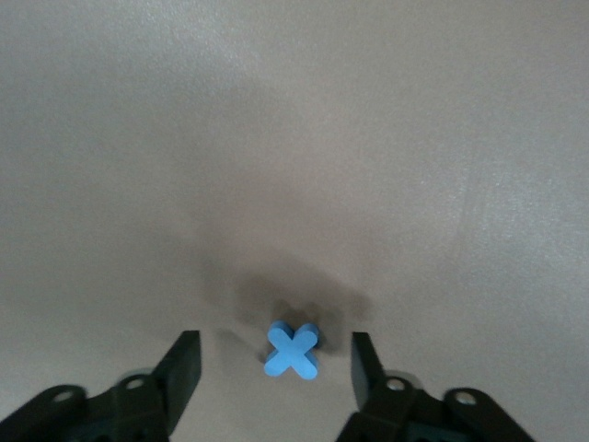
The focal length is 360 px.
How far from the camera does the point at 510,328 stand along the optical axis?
0.514ft

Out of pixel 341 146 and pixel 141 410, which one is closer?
pixel 141 410

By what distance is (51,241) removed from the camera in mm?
165

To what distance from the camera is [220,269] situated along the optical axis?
0.162 metres

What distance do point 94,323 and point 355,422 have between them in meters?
0.141

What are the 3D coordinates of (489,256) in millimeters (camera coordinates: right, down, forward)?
(82, 13, 151)

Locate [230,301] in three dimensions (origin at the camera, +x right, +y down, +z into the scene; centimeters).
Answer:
(-3.1, 3.5, 16.4)

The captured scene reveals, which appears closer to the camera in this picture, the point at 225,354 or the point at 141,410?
the point at 141,410

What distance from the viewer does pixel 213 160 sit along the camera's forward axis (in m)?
0.152

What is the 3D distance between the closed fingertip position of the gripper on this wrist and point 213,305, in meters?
0.038

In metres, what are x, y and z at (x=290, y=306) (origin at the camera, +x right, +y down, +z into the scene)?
(-0.003, 0.037, 0.162)

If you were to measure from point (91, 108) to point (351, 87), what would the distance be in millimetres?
110

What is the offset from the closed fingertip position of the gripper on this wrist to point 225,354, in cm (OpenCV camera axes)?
(-2.4, 0.0, 0.5)

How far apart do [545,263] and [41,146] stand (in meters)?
0.224

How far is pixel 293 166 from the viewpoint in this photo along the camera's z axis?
150 millimetres

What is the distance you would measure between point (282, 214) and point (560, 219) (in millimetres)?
115

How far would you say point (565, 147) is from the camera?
0.141 meters

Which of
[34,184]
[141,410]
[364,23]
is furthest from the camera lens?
[34,184]

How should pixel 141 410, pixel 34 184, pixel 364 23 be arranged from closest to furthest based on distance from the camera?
pixel 141 410 < pixel 364 23 < pixel 34 184

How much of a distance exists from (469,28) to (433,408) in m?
0.136

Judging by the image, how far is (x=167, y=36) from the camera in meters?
0.144

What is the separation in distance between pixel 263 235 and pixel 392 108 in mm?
75

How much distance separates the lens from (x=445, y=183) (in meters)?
0.147

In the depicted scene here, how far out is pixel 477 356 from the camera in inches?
6.31

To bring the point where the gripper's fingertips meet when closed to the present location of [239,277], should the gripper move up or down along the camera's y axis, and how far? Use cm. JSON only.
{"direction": "up", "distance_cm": 3.8}

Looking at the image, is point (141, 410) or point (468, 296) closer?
point (141, 410)

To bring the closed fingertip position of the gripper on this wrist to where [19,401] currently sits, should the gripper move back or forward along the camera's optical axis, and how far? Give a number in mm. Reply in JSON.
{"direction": "forward", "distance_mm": 19}
